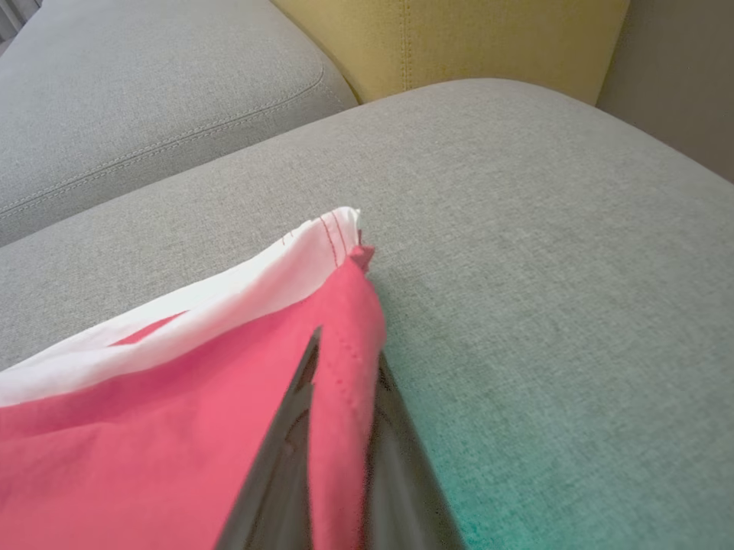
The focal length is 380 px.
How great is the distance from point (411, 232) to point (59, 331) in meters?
0.185

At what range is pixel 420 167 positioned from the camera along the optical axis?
236 millimetres

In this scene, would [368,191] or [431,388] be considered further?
[368,191]

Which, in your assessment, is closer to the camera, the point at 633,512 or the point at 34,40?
the point at 633,512

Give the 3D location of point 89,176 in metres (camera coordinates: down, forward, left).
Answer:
(-0.103, 0.373, 0.287)

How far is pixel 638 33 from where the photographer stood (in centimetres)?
46.0

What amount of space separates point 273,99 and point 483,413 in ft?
1.323

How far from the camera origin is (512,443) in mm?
125

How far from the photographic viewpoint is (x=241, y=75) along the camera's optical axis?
42.6cm

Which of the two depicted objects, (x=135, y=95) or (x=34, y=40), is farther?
(x=34, y=40)

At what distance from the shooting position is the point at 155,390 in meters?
0.133

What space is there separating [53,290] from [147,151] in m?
0.238

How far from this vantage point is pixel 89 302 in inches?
7.33

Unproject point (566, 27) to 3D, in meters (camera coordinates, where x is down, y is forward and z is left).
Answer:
(-0.260, 0.423, -0.209)

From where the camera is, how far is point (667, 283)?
6.49 inches

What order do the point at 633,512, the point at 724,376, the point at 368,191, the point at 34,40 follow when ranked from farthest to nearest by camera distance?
1. the point at 34,40
2. the point at 368,191
3. the point at 724,376
4. the point at 633,512

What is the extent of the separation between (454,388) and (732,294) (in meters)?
0.125

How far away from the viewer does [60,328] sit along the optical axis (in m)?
0.176

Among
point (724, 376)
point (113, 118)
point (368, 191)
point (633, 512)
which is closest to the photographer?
point (633, 512)

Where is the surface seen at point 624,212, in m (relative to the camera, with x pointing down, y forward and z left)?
(-0.030, 0.197, -0.127)

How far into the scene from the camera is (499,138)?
252mm

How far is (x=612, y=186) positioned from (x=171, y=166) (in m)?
0.395

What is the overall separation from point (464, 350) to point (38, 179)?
454 mm
